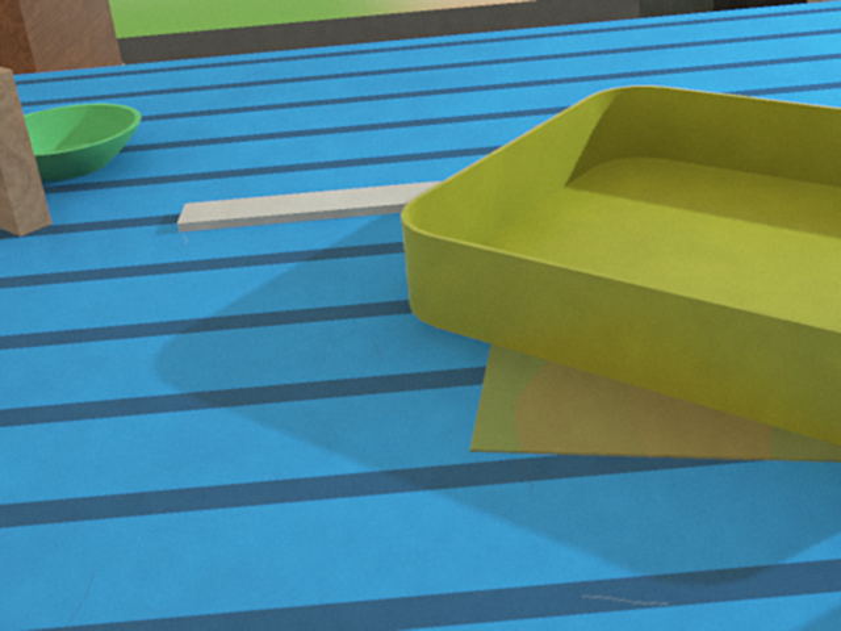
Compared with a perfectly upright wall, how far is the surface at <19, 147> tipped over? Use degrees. Approximately 0 deg
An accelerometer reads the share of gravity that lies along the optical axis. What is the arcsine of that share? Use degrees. Approximately 28 deg
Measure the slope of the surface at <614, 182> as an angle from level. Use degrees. Approximately 0 deg
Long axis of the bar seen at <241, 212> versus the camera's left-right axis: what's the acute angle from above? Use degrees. Approximately 2 deg
